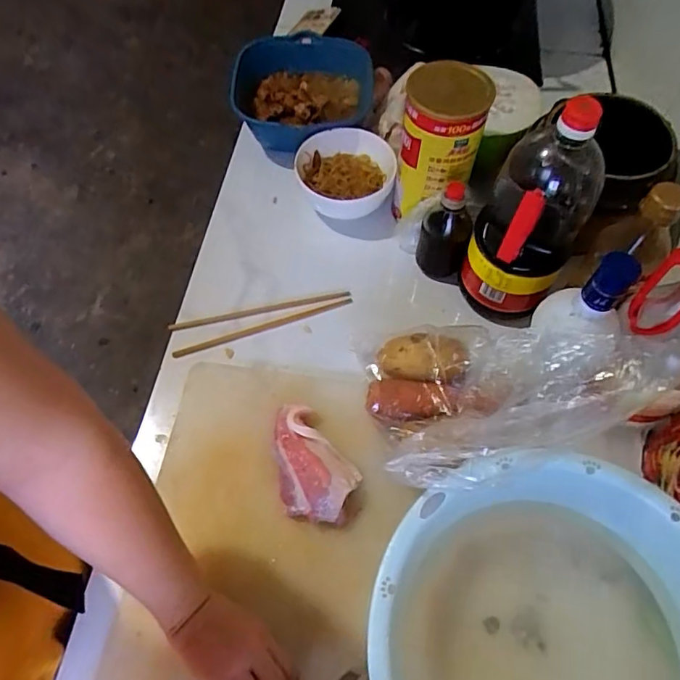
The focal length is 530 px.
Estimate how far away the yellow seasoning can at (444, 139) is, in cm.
69.5
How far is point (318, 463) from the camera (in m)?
0.566
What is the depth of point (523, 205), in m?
0.549
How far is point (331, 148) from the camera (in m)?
0.744
